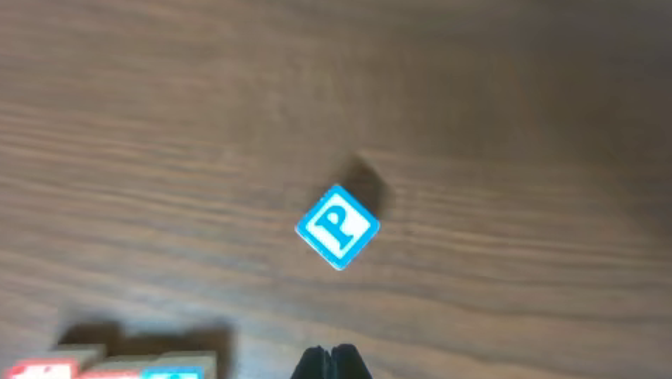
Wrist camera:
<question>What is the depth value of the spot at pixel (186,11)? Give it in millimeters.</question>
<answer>The depth is 259 mm.</answer>
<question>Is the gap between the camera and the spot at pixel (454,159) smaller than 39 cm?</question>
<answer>yes</answer>
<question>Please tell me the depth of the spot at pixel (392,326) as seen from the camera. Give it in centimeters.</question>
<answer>Its depth is about 24.2 cm.</answer>
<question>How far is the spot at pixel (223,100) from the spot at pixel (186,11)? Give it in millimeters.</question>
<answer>Estimated: 55 mm.</answer>
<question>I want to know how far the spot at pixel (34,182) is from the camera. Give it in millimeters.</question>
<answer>246 mm from the camera.</answer>
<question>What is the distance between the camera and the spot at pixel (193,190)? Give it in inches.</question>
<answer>It's roughly 9.7 in from the lens.</answer>
